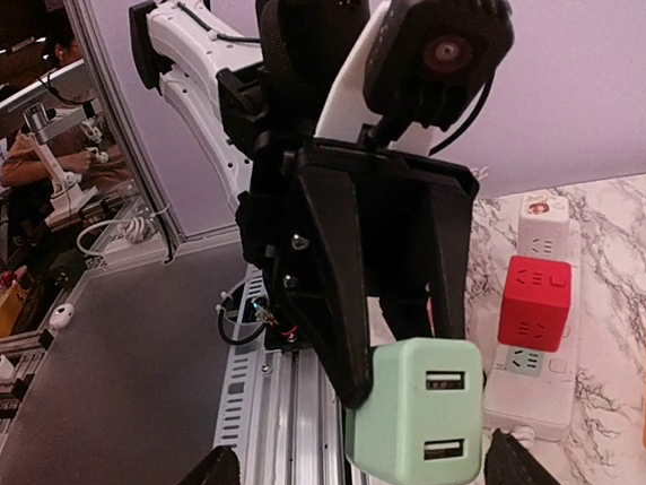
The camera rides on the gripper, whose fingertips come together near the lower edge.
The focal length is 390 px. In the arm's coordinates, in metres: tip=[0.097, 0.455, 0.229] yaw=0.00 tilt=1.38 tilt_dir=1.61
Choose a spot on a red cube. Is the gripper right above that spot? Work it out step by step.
Red cube: pixel (534, 304)
Where the gripper would land: (360, 474)
Gap right in the image ≈ 0.125 m
Gap up in the image ≈ 0.173 m
Image right, in the arm's axes = (cos(yaw), sin(yaw)) = (cos(0.00), sin(0.00)) = (1.000, 0.000)
Image up, in the arm's axes = (-sin(yaw), cos(yaw)) = (0.000, 1.000)
Move = gap right · image right + gap up · image up = 0.125 · (1.000, 0.000) + 0.173 · (0.000, 1.000) = (0.125, 0.173) m
Target = tip + move = (0.097, 0.455) + (0.125, 0.173) = (0.222, 0.628) m
Distance to move = √(0.125² + 0.173²) = 0.213 m
Lined up (within 0.02 m)? 0.213 ≥ 0.02, so no
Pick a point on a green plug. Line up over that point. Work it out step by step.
Green plug: pixel (418, 413)
Where the gripper would land: (360, 474)
Gap right in the image ≈ 0.017 m
Gap up in the image ≈ 0.007 m
Image right, in the arm's axes = (cos(yaw), sin(yaw)) = (cos(0.00), sin(0.00)) = (1.000, 0.000)
Image up, in the arm's axes = (-sin(yaw), cos(yaw)) = (0.000, 1.000)
Move = gap right · image right + gap up · image up = 0.017 · (1.000, 0.000) + 0.007 · (0.000, 1.000) = (0.017, 0.007) m
Target = tip + move = (0.097, 0.455) + (0.017, 0.007) = (0.114, 0.462) m
Distance to move = √(0.017² + 0.007²) = 0.018 m
Lined up already (within 0.02 m)? 0.018 < 0.02, so yes
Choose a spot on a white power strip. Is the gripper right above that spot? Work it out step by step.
White power strip: pixel (531, 390)
Where the gripper would land: (360, 474)
Gap right in the image ≈ 0.115 m
Gap up in the image ≈ 0.129 m
Image right, in the arm's axes = (cos(yaw), sin(yaw)) = (cos(0.00), sin(0.00)) = (1.000, 0.000)
Image up, in the arm's axes = (-sin(yaw), cos(yaw)) = (0.000, 1.000)
Move = gap right · image right + gap up · image up = 0.115 · (1.000, 0.000) + 0.129 · (0.000, 1.000) = (0.115, 0.129) m
Target = tip + move = (0.097, 0.455) + (0.115, 0.129) = (0.212, 0.584) m
Distance to move = √(0.115² + 0.129²) = 0.173 m
Lined up (within 0.02 m)? 0.173 ≥ 0.02, so no
